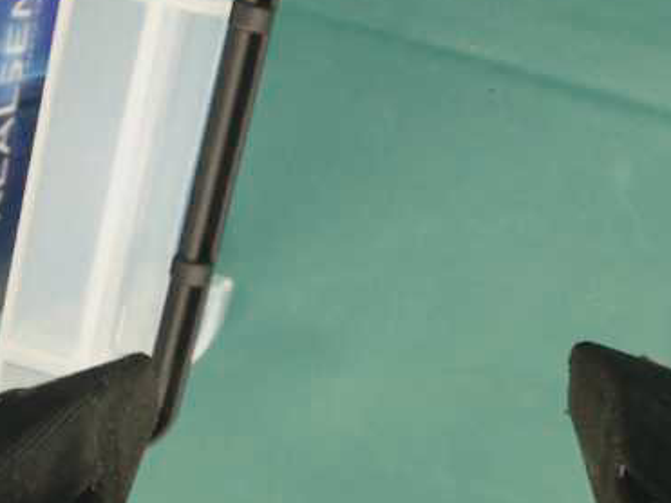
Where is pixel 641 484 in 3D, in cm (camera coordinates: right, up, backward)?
(3.4, -2.6, -13.0)

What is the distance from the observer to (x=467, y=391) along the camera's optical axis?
1.246ft

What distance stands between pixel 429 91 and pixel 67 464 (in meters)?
0.25

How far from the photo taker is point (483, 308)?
373 millimetres

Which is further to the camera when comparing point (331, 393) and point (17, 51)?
point (331, 393)

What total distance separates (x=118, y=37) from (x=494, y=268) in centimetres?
19.3

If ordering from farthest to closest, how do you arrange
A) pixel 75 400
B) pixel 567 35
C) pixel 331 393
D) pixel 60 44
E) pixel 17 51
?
pixel 331 393
pixel 567 35
pixel 17 51
pixel 60 44
pixel 75 400

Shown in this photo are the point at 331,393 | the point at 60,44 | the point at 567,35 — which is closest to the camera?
the point at 60,44

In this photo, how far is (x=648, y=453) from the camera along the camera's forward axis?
126mm

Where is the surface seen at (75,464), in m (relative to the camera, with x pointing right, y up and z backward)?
(-0.029, -0.024, -0.130)

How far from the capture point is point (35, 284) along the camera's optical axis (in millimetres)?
214

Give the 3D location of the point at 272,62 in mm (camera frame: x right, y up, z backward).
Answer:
(-19, 58, -368)

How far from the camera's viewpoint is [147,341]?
0.755 ft

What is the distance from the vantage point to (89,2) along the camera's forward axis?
0.658 ft

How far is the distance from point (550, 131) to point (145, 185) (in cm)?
17.9

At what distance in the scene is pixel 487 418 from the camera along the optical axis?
38.1cm

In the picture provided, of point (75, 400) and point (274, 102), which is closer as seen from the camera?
point (75, 400)

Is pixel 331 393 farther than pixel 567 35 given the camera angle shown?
Yes

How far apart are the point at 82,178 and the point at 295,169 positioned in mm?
169

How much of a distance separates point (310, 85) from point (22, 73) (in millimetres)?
99

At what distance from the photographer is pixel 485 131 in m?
0.36

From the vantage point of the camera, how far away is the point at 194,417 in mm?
397
